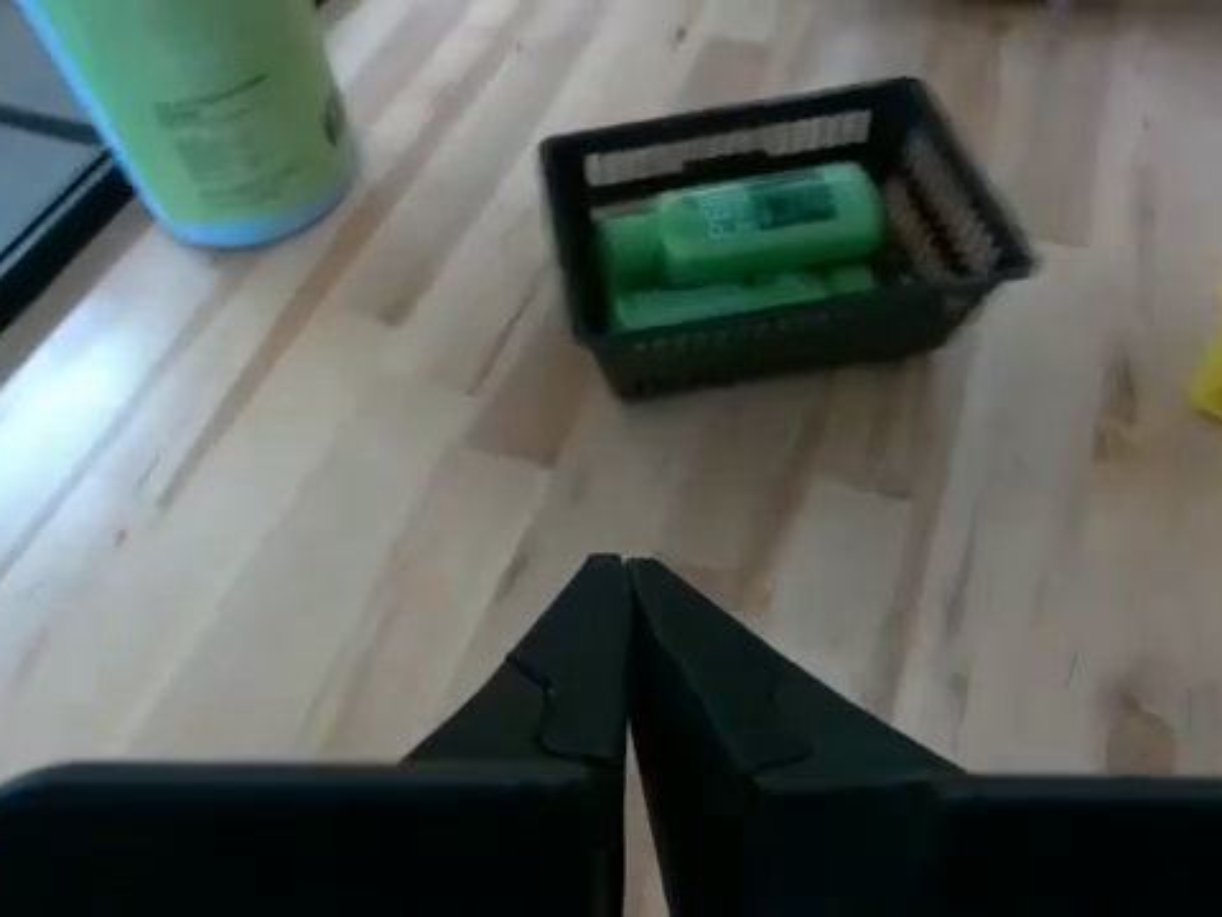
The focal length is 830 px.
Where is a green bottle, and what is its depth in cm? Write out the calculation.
Position in the image: (757, 227)
Endpoints: (604, 252), (881, 206)
Size in pixels = √((881 - 604)² + (252 - 206)²) = 281 px
Actual size ≈ 10.1 cm
Distance = focal length × actual size / size in pixels = 830 × 10.1 / 281 = 29.8 cm
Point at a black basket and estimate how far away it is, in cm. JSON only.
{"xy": [877, 126], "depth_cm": 33.2}
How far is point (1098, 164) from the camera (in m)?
0.363
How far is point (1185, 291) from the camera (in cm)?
32.0
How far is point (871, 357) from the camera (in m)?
0.311
